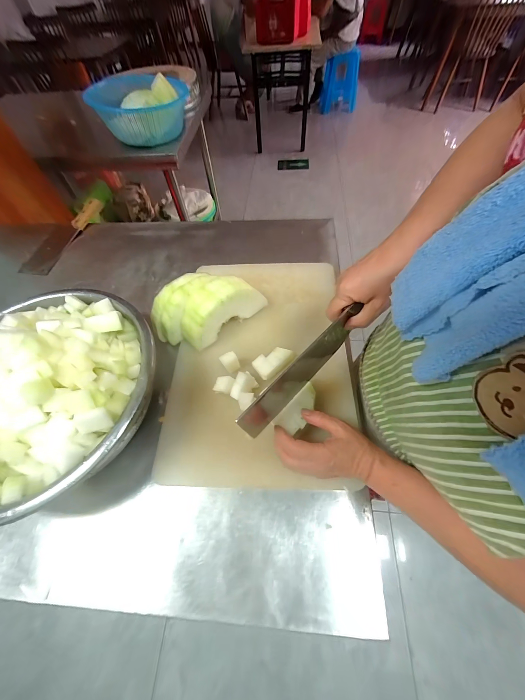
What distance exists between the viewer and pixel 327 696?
2.605ft

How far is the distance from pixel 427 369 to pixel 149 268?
635 millimetres

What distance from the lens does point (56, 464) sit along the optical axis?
0.312 metres

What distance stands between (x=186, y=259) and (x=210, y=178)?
1.773 metres

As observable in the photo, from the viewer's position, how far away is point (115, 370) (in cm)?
36.9

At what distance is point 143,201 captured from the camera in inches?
65.54

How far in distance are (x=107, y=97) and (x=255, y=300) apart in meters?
1.233

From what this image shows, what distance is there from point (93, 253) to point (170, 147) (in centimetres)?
69.0

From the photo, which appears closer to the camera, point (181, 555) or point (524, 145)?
point (524, 145)

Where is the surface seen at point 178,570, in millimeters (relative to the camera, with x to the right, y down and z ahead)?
(-111, 291, 341)

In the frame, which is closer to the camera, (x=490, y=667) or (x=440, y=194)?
(x=440, y=194)

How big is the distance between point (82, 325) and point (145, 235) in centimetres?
43.0

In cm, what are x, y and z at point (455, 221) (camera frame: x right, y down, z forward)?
(14.9, -9.9, 19.9)

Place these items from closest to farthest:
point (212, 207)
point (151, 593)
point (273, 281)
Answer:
point (151, 593) < point (273, 281) < point (212, 207)

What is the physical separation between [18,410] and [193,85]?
1.614m

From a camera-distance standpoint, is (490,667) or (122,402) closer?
(122,402)

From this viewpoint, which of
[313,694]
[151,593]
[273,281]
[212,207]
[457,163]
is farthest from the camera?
[212,207]

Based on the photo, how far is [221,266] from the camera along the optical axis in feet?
1.958

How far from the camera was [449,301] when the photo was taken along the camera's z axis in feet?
0.650

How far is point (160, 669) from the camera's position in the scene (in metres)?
0.823

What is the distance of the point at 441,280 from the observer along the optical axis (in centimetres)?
19.7

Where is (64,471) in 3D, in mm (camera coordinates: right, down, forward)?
(-236, 145, 308)

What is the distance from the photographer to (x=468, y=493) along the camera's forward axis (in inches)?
7.89
